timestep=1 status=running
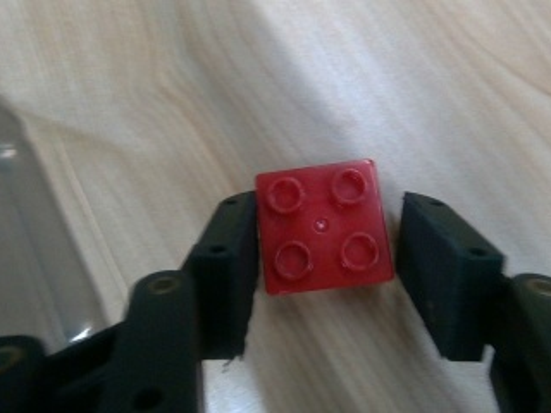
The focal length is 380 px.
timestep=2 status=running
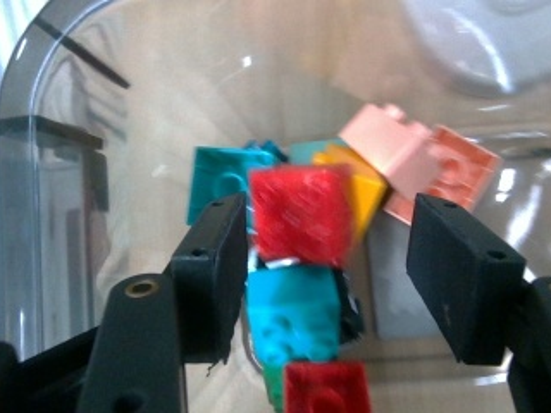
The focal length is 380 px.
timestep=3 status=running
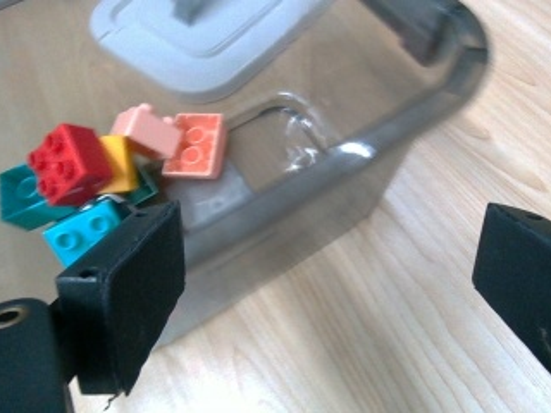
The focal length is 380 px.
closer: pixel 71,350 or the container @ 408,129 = pixel 71,350
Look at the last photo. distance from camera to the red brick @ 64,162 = 18.7cm
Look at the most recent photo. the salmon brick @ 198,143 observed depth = 25.5cm
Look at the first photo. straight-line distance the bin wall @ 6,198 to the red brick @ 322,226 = 10.9cm
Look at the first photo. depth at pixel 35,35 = 14.0cm
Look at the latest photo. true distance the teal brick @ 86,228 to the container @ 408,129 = 15.5cm
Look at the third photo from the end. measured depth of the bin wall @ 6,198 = 12.7cm
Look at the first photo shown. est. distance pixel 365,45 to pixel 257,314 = 9.4cm
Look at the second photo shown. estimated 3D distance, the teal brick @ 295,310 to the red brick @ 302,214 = 3.4cm
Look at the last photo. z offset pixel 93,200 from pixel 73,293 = 14.2cm
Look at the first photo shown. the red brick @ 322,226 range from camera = 8.3cm
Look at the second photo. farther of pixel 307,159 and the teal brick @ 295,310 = pixel 307,159
